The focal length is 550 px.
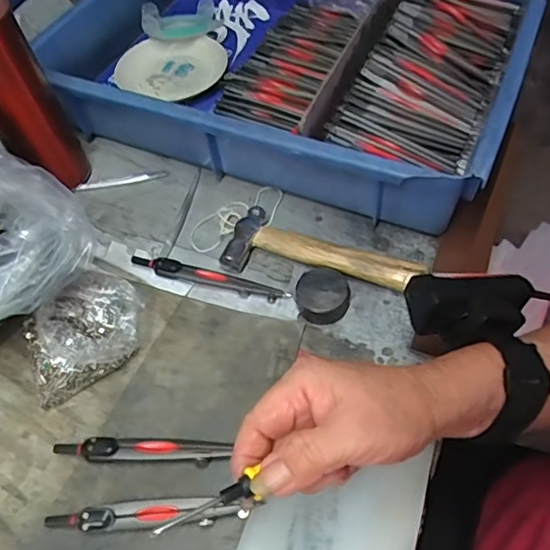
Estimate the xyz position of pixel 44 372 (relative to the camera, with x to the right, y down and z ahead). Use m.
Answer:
(-0.162, 0.068, 0.387)

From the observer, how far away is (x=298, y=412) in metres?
0.280

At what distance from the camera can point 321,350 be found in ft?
1.330

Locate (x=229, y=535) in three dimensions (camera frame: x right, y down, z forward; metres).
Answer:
(-0.028, 0.155, 0.340)

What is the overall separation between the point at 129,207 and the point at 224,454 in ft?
0.792

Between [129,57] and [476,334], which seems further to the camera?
[129,57]

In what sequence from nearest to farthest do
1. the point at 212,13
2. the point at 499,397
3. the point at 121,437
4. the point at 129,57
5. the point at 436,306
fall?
the point at 499,397 → the point at 436,306 → the point at 121,437 → the point at 129,57 → the point at 212,13

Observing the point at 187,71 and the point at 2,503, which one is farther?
the point at 187,71

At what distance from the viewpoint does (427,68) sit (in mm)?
487

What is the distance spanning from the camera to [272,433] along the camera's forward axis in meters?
0.281

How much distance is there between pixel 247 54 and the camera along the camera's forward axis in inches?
22.69

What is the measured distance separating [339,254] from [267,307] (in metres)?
0.070

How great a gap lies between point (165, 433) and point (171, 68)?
1.334 ft

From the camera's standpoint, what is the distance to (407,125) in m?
0.464

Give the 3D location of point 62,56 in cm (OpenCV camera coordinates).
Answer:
(-22.4, -23.0, 56.0)

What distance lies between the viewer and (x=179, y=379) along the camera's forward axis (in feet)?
1.296

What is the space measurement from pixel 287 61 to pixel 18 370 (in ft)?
1.263

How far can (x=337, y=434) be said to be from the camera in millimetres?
265

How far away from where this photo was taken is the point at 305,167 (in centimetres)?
44.0

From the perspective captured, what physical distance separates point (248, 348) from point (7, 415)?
0.583ft

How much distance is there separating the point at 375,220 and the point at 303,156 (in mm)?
83

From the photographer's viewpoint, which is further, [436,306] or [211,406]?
[211,406]

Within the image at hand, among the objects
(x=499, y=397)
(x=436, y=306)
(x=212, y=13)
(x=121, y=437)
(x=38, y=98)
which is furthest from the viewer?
(x=212, y=13)
